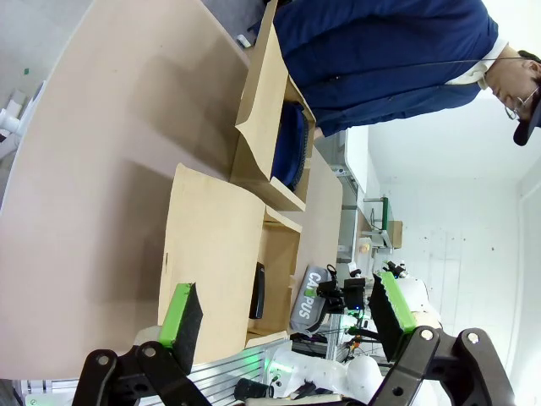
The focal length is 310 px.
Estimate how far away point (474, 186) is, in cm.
318.9
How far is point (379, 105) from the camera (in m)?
0.776
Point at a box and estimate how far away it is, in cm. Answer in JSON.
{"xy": [222, 230], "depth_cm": 40.9}
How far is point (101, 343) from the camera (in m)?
0.317
